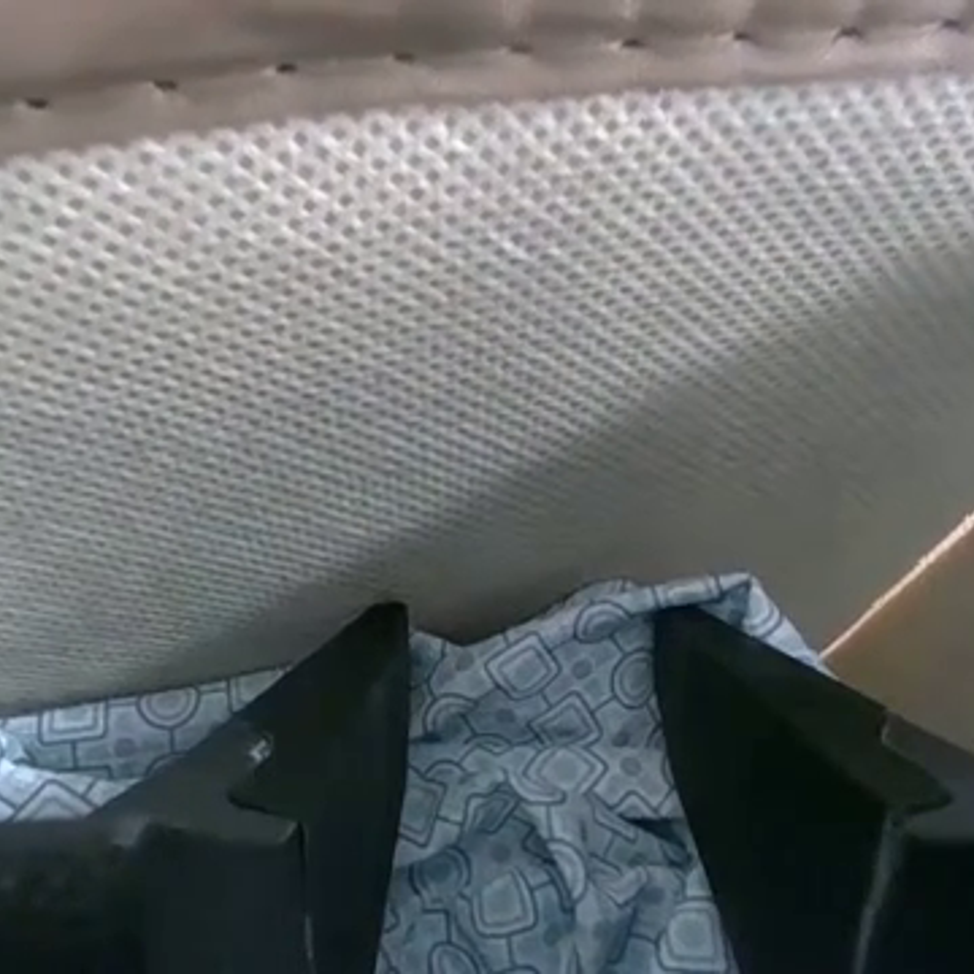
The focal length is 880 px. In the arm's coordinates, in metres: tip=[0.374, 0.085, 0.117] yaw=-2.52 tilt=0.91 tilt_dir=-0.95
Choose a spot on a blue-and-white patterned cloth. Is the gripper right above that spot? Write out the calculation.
Blue-and-white patterned cloth: at (528, 688)
Where the gripper would land: (538, 645)
Gap right in the picture ≈ -0.001 m
Gap up in the picture ≈ -0.004 m
Picture right, in the arm's axes = (cos(yaw), sin(yaw)) = (cos(-2.52), sin(-2.52)) = (-0.813, -0.582)
Picture up, in the arm's axes = (-sin(yaw), cos(yaw)) = (0.582, -0.813)
Move = gap right × picture right + gap up × picture up = -0.001 × (-0.813, -0.582) + (-0.004) × (0.582, -0.813) = (-0.002, 0.004) m
Goal = tip + move = (0.374, 0.085) + (-0.002, 0.004) = (0.372, 0.089) m
Length of the move = √((-0.002)² + 0.004²) = 0.004 m
Lined up (within 0.02 m)? 0.004 < 0.02, so yes
